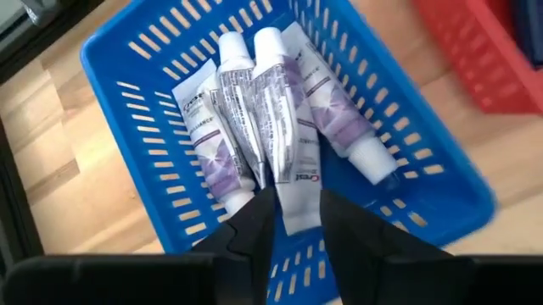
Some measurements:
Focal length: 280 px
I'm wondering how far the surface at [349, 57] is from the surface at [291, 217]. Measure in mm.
73 mm
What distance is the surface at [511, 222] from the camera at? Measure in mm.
128 mm
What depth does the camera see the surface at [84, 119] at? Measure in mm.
197 mm
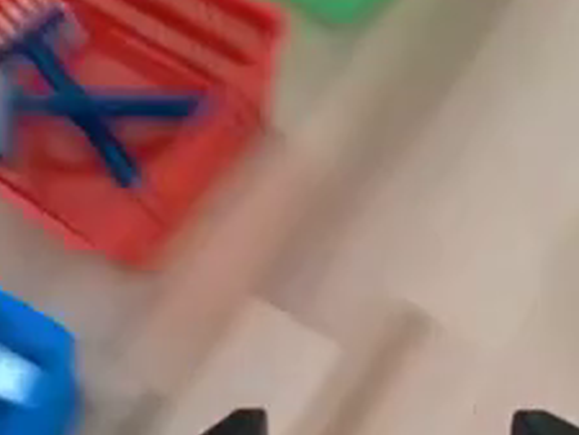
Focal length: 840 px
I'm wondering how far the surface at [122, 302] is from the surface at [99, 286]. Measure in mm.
12 mm
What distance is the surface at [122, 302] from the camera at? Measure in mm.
328 mm
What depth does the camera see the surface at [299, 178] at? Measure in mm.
343 mm
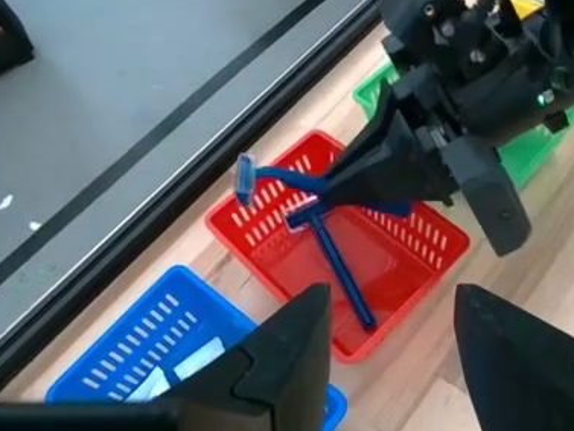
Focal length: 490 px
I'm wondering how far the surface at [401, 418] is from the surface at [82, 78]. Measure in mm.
2066 mm
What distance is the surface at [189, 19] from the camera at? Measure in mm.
2138 mm
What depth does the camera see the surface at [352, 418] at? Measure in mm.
314 mm
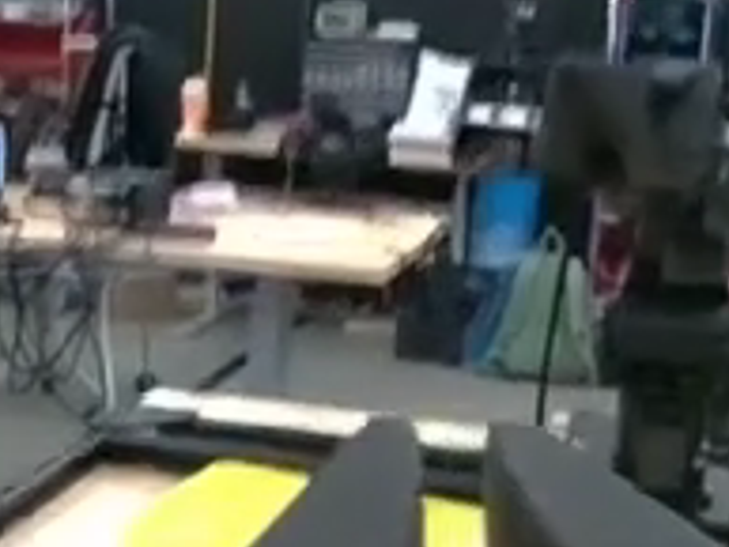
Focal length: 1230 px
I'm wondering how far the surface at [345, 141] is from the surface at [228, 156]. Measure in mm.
438 mm
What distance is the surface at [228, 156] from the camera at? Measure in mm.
4336 mm
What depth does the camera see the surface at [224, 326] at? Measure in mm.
4171 mm
